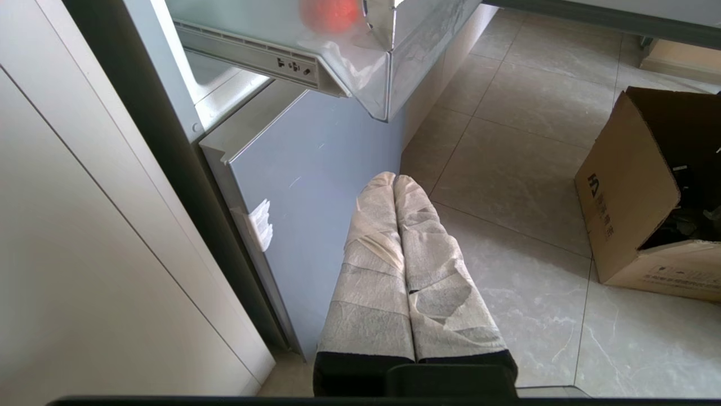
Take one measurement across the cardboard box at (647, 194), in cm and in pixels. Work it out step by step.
Real span ≈ 66.4 cm
Endpoints: (647, 88), (647, 290)
Span in pixels = 290 - 88 = 202 px
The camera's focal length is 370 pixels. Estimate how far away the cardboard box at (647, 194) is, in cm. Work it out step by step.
Depth = focal length × real span / span in pixels = 370 × 66.4 / 202 = 121.6 cm
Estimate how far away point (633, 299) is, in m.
1.175
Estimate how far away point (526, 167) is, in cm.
156.5
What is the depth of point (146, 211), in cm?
45.0
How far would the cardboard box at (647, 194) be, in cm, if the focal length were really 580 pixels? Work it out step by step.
Depth = focal length × real span / span in pixels = 580 × 66.4 / 202 = 190.7 cm
